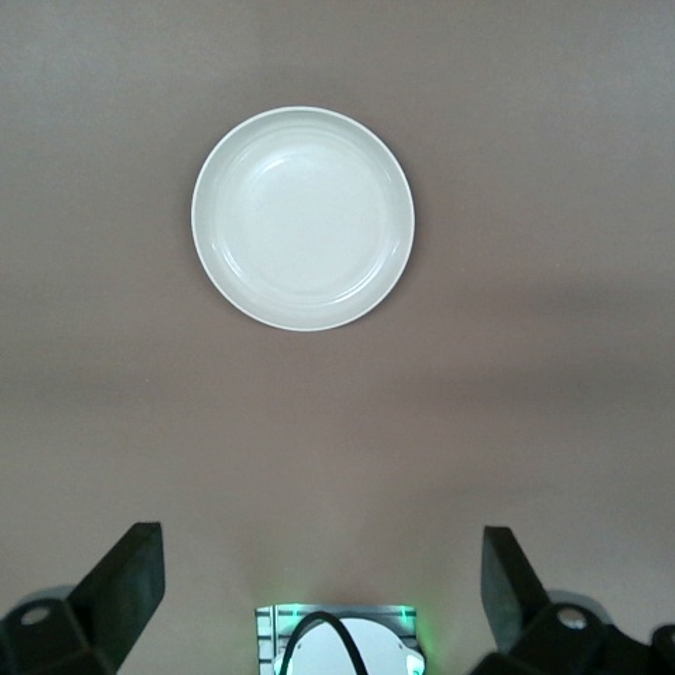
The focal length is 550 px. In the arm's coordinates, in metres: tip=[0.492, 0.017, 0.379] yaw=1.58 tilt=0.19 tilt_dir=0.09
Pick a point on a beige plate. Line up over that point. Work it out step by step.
Beige plate: at (303, 217)
Spot straight below the gripper: (341, 283)
Offset right in the picture: about -0.035 m
Offset up in the picture: about 0.063 m
Picture right, in the arm's axes = (cos(yaw), sin(yaw)) = (cos(1.58), sin(1.58)) = (-0.009, 1.000)
Picture up, in the arm's axes = (-sin(yaw), cos(yaw)) = (-1.000, -0.009)
Move = offset right * picture right + offset up * picture up = -0.035 * (-0.009, 1.000) + 0.063 * (-1.000, -0.009) = (-0.063, -0.036) m
New position = tip + move = (0.492, 0.017) + (-0.063, -0.036) = (0.429, -0.019) m
Length of the move = sqrt((-0.063)^2 + (-0.036)^2) = 0.073 m
Lined up already (within 0.02 m)? 0.073 >= 0.02, so no
